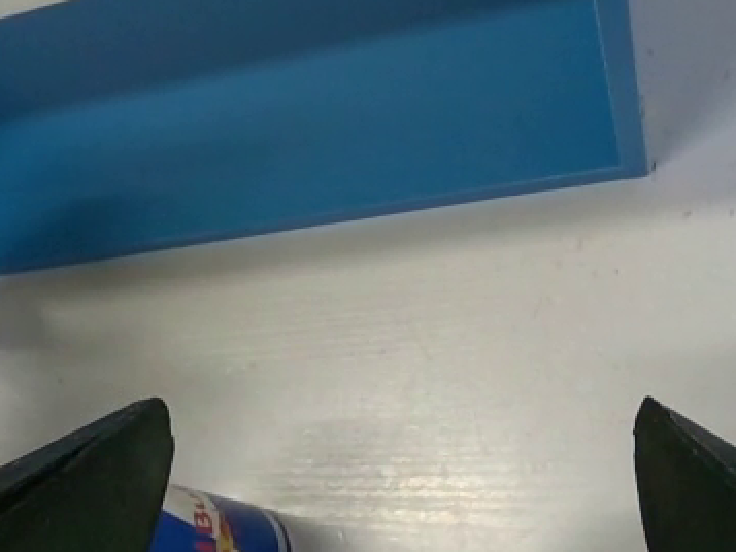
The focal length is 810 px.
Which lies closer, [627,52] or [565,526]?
[627,52]

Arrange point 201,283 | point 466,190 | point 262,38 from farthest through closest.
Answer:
point 262,38
point 201,283
point 466,190

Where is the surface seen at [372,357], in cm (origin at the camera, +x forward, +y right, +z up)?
(40.6, 0.2, -4.1)

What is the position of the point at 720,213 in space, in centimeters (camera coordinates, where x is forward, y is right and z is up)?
(36.9, 16.4, 2.9)

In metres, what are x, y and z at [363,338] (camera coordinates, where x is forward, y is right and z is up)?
(0.411, -0.002, -0.032)

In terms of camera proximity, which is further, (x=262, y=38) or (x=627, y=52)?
(x=262, y=38)

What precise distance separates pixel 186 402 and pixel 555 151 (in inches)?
9.14

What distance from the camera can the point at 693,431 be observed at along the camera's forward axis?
4.73 inches

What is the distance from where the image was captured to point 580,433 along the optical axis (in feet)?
1.161

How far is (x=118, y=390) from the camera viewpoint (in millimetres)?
454

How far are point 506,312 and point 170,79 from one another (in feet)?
0.880

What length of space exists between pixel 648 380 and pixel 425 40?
0.227 metres

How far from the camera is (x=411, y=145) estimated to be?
0.436m

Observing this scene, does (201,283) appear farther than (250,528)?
Yes

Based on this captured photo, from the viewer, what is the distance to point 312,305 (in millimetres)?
430

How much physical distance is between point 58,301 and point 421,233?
0.743 ft

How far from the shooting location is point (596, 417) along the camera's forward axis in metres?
0.354

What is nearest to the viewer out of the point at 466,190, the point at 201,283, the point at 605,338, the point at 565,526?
the point at 565,526

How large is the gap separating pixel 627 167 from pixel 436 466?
0.553 ft

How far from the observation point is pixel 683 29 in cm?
41.1

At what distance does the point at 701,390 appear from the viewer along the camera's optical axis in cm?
34.2

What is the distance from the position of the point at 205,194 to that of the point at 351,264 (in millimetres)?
103

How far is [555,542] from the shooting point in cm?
34.0
